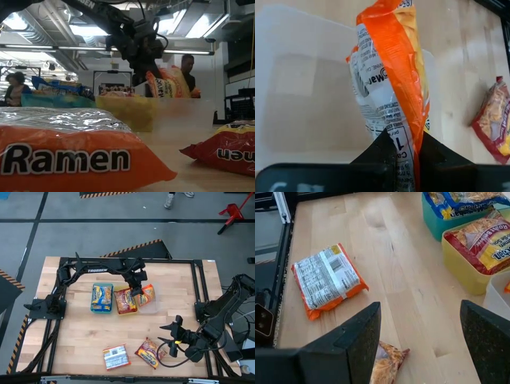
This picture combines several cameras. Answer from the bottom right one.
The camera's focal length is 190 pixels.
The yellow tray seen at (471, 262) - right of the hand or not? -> Yes.
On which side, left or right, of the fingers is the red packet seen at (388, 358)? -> Left.
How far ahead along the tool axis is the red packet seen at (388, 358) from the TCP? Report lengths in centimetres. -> 10.0 cm.
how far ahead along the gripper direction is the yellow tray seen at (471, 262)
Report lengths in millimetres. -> 206 mm.
